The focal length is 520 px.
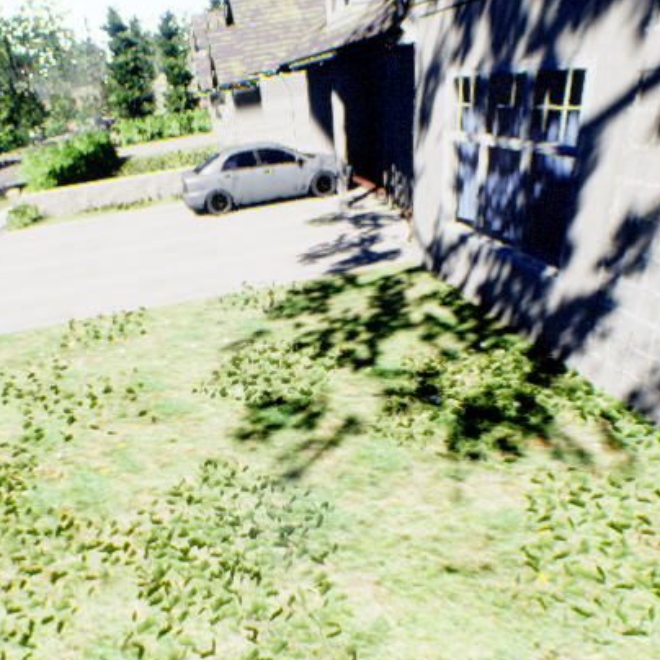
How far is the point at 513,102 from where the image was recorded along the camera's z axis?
22.7 ft

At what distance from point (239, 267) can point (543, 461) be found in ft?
23.8

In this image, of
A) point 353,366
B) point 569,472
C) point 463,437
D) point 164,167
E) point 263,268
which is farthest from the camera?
point 164,167

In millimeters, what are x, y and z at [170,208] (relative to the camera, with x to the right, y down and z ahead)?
(-5267, -3891, 17111)

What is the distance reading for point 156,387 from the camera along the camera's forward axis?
245 inches

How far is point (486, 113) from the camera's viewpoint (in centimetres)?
702

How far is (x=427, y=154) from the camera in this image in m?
8.67

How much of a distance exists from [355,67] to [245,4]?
10703 millimetres

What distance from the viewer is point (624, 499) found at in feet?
13.6

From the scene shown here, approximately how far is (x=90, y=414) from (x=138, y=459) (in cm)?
128

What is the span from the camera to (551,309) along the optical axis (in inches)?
243

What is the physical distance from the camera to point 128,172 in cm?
2766

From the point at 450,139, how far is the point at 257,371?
429 cm

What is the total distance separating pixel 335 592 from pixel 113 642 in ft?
5.02

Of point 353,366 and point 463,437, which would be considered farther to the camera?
point 353,366

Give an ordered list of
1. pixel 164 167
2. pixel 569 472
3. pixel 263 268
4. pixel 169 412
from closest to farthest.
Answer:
pixel 569 472
pixel 169 412
pixel 263 268
pixel 164 167

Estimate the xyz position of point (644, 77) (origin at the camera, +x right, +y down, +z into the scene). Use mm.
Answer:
(2366, -1891, 4720)

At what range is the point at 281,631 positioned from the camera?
124 inches

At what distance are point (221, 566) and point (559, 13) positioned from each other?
18.8 feet

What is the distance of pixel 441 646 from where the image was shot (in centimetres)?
306

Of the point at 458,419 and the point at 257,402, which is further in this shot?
the point at 257,402

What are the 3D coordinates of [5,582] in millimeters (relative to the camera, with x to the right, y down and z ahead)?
(-2510, 1951, 3534)
